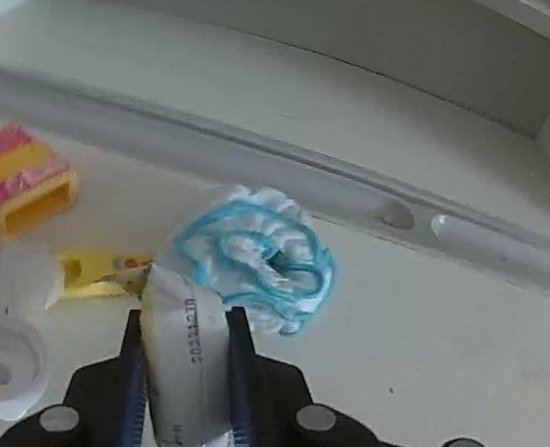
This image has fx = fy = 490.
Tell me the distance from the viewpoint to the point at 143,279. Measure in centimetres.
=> The camera sees the point at 143,279 at a depth of 17.8 cm.
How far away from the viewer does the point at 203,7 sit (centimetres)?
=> From the viewpoint of this photo, the point at 203,7 is 39.0 cm away.
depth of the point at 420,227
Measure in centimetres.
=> The camera's distance to the point at 420,227 comes out to 26.6 cm.
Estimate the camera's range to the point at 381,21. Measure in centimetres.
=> The distance between the lens and the point at 381,21 is 37.7 cm.
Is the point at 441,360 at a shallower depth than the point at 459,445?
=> no
